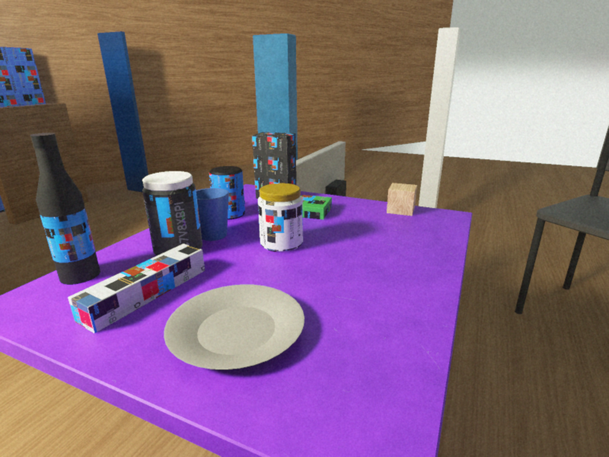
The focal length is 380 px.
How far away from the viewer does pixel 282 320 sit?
0.496m

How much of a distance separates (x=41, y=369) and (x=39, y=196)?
0.804 feet

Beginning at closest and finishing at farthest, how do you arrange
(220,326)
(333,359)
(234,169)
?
(333,359) < (220,326) < (234,169)

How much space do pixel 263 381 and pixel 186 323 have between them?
0.140 metres

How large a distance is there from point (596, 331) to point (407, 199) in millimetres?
1209

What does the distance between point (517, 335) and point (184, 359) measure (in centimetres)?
145.8

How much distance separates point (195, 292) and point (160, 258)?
0.262ft

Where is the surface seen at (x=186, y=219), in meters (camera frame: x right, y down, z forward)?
(-0.207, -0.015, 0.661)

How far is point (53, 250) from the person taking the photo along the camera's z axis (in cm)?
58.0

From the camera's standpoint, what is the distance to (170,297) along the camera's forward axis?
0.564m

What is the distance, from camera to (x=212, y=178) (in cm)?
83.3

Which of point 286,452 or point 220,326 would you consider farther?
point 220,326

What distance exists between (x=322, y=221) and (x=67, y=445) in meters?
0.957

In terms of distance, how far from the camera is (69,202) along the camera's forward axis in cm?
56.2

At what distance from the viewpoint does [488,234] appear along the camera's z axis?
2.396 metres

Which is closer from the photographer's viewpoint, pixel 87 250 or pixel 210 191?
pixel 87 250

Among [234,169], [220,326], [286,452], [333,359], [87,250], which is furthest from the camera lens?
[234,169]

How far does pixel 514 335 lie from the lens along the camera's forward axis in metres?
1.473

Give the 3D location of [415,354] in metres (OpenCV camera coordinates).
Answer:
(0.131, 0.149, 0.446)

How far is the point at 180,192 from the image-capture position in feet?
2.100

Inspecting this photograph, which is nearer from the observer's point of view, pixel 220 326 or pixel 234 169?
pixel 220 326

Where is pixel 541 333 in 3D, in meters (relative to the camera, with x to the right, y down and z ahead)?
(0.933, 0.415, 1.480)

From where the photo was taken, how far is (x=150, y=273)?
1.799 feet
